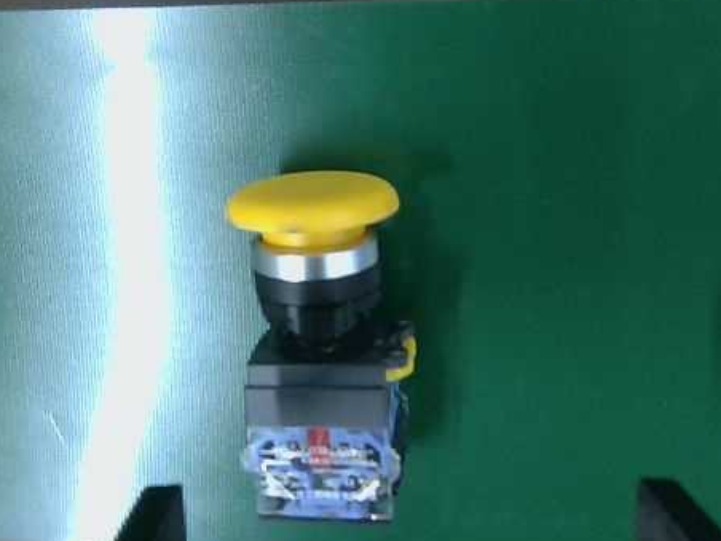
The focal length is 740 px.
how far r the fingers from the yellow button at pixel x=318, y=208
2.6 inches.
